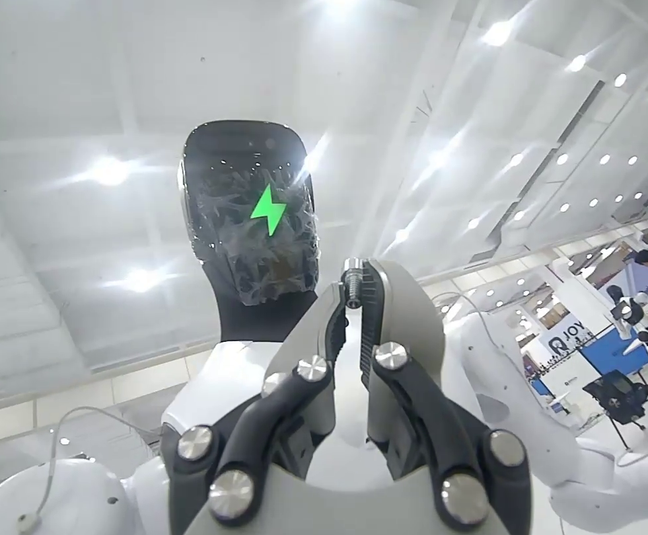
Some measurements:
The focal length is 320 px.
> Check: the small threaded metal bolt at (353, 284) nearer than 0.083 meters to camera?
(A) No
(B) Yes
A
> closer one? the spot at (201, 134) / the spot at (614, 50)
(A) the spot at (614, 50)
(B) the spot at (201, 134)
B
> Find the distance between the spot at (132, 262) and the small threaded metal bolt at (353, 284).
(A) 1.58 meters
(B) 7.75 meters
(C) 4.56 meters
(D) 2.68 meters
C
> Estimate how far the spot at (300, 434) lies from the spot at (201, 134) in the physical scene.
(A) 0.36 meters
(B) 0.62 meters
A
